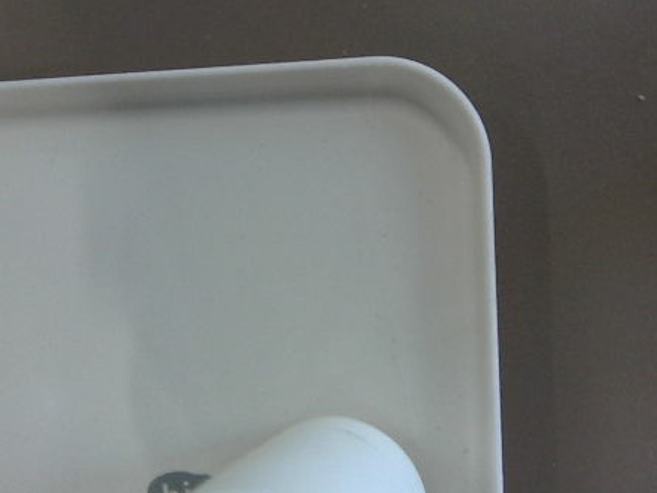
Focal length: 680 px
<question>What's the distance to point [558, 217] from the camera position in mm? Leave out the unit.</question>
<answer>212</answer>
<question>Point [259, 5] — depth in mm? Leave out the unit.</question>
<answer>230</answer>
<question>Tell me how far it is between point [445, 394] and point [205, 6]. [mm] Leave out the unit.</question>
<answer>153</answer>
